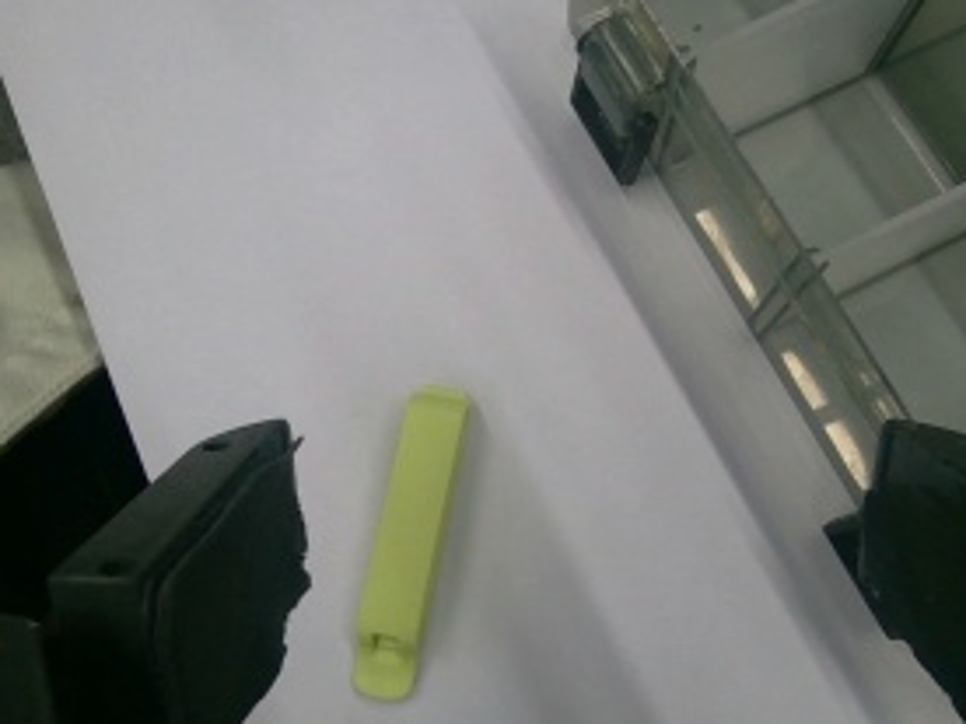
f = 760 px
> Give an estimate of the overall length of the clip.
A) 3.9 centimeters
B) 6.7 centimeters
B)
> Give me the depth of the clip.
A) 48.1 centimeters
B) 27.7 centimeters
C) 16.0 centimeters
C)
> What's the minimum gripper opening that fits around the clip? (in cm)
1.3 centimeters
